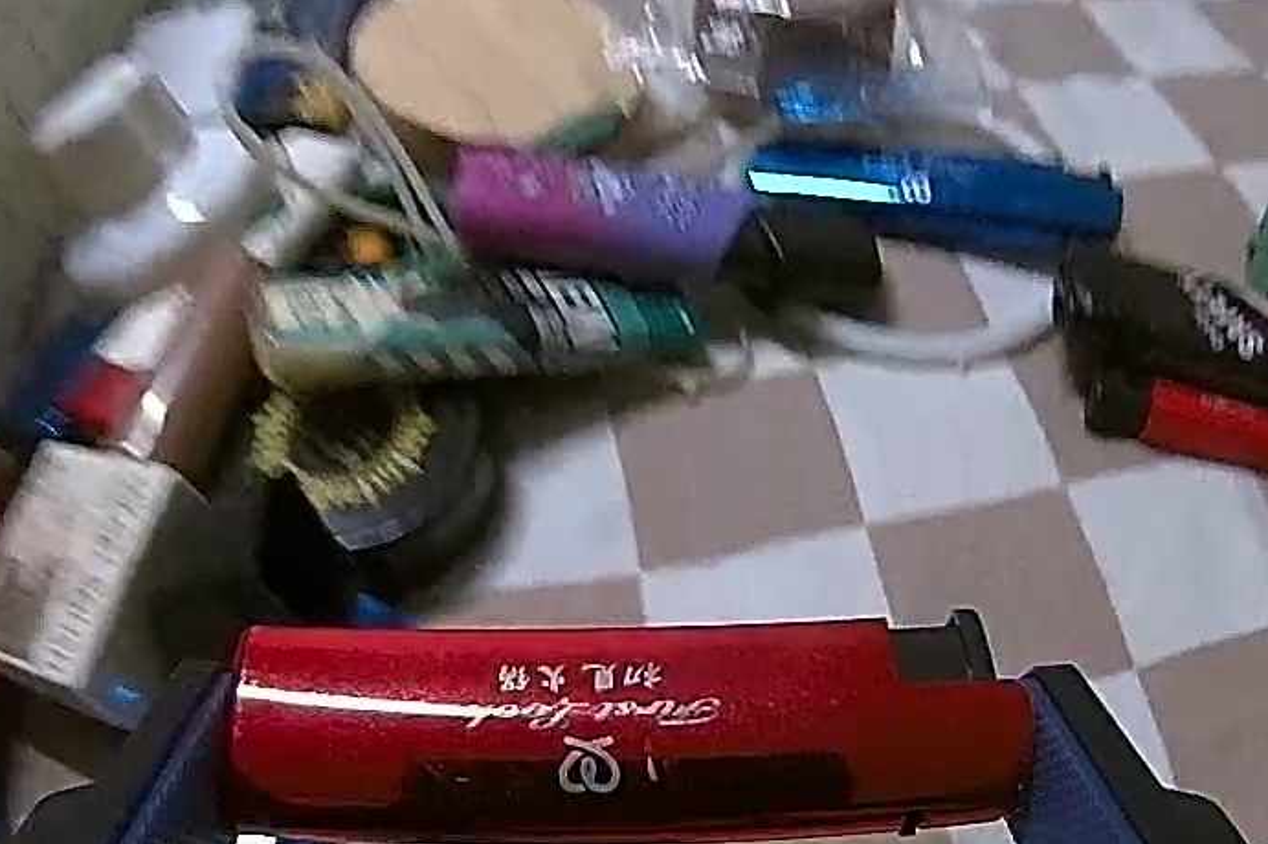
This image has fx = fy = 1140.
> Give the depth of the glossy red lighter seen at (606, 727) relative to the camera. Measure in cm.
It's about 10.2 centimetres away.
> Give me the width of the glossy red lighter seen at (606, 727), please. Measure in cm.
Probably around 2.1 centimetres.
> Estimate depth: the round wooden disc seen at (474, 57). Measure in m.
About 0.246 metres.
